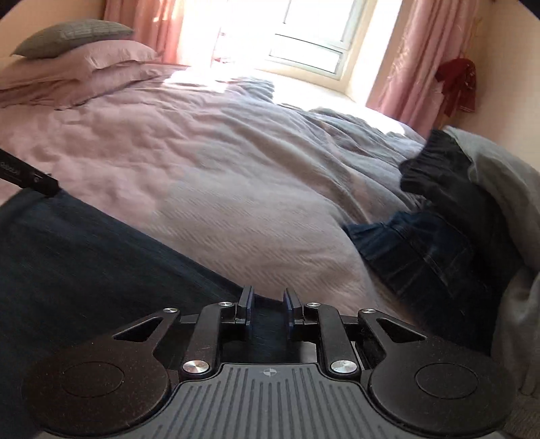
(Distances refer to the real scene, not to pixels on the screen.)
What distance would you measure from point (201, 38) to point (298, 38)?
1.006m

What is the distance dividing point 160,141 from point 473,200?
0.448 metres

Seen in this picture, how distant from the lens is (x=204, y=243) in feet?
0.686

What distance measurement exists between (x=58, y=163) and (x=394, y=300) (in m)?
0.473

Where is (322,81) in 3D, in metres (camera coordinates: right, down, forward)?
(0.515, -1.389, 2.050)

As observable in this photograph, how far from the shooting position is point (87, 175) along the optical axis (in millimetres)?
268

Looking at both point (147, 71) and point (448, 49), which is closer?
point (147, 71)

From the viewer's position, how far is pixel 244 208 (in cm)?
25.8

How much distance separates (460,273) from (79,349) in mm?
280

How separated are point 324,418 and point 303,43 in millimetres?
2536

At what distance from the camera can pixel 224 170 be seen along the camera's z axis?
33.9 cm

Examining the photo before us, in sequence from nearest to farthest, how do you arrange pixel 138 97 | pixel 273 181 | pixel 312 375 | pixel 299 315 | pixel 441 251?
pixel 312 375, pixel 299 315, pixel 441 251, pixel 273 181, pixel 138 97

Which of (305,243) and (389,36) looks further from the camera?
(389,36)

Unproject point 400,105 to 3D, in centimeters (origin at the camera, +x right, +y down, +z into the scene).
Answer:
(91.3, -84.7, 141.1)

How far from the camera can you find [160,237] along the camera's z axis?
0.207 metres

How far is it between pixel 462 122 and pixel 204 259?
1991 mm

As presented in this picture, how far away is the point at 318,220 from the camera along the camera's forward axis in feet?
0.901

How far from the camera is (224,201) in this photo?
261mm

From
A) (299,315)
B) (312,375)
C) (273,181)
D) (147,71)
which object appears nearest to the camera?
(312,375)

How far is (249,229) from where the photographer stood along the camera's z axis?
23.3 centimetres

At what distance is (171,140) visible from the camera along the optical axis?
38.6cm

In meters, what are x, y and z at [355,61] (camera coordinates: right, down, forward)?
(0.808, -1.531, 1.835)

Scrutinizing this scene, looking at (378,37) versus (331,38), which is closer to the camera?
(378,37)
